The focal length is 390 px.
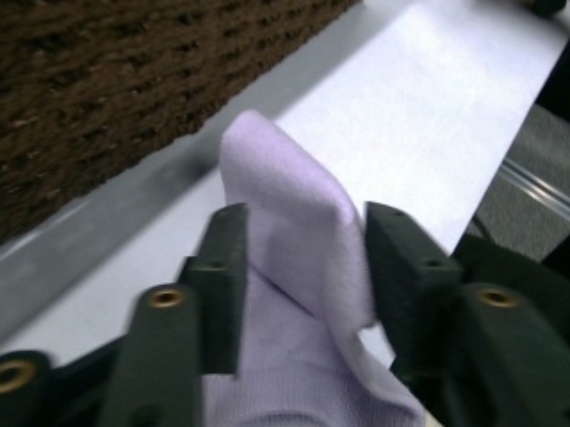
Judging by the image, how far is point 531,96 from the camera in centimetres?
27.0

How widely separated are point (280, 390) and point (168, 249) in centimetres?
7.4

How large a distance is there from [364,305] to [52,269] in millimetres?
114

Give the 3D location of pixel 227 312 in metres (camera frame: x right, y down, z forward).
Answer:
(-0.011, 0.019, 0.074)

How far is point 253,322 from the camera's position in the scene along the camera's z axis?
0.428 feet

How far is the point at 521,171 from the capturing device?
1.19m

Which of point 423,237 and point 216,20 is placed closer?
point 423,237

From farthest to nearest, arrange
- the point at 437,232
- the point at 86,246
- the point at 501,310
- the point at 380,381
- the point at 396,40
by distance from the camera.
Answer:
the point at 396,40 > the point at 437,232 > the point at 86,246 > the point at 380,381 > the point at 501,310

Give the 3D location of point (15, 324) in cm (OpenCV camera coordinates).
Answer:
(-9.2, 3.8, 12.6)

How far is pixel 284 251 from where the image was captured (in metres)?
0.13

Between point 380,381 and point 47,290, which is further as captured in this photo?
point 47,290

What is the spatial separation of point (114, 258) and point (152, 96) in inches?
2.52

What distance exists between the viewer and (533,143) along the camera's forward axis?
50.34 inches

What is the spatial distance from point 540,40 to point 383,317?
33.1cm

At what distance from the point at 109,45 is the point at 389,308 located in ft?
0.36

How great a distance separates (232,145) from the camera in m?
0.12

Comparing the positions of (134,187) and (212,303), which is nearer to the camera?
(212,303)

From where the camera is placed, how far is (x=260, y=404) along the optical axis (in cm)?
10.1

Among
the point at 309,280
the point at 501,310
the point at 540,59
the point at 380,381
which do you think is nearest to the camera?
the point at 501,310

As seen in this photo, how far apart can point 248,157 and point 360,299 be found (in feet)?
0.16

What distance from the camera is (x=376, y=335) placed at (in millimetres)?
151

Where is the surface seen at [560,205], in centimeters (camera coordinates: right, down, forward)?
(79.4, -2.3, 115.1)

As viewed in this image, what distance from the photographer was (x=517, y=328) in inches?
2.35
